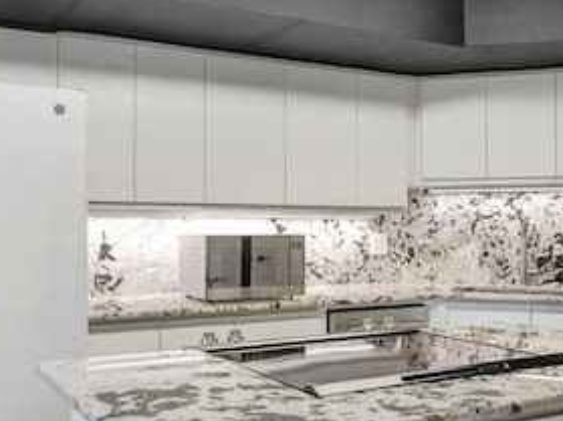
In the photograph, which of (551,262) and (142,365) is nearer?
(142,365)

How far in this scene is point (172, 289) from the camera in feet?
12.6

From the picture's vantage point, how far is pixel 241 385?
65.2 inches

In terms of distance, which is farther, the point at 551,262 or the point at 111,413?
the point at 551,262

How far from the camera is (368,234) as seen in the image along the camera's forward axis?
15.0 feet

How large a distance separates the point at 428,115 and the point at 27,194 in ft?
8.59

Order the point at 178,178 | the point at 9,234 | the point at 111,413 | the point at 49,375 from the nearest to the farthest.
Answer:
the point at 111,413 → the point at 49,375 → the point at 9,234 → the point at 178,178

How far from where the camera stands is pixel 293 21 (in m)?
3.31

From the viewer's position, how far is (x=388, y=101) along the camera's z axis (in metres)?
4.34

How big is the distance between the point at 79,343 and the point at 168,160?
3.75 feet

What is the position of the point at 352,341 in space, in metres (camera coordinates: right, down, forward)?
(0.21, 0.40, 2.19)

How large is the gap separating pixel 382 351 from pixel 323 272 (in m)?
2.31

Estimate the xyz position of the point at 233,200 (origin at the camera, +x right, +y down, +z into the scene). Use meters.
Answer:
(-0.26, -0.05, 3.73)

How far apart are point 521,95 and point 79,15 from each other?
8.29ft

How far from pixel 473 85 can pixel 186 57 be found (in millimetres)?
1746

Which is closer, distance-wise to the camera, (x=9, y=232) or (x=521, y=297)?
(x=9, y=232)

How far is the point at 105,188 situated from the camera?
335 centimetres

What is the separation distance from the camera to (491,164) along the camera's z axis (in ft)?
14.1

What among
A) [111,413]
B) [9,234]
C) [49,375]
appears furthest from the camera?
[9,234]

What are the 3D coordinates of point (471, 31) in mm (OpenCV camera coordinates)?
(961, -915, 3791)

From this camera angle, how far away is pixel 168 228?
3.86m

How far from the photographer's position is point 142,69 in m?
3.48

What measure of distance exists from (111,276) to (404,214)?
198 cm
